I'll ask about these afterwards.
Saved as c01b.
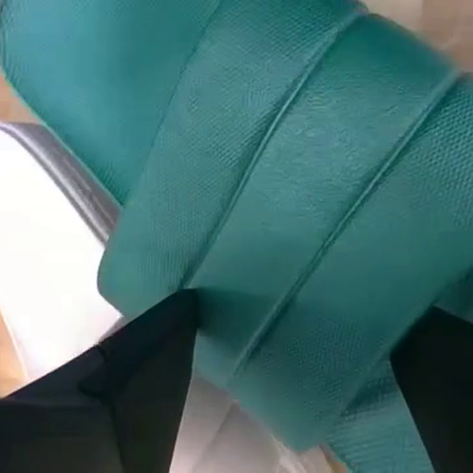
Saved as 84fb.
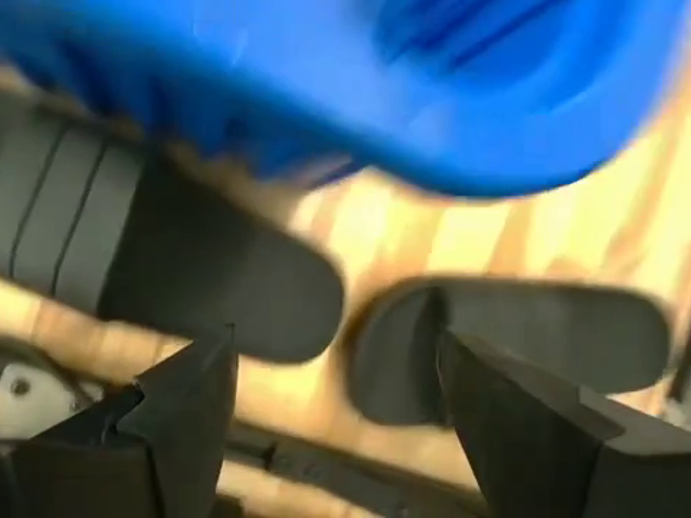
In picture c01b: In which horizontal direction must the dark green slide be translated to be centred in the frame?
left
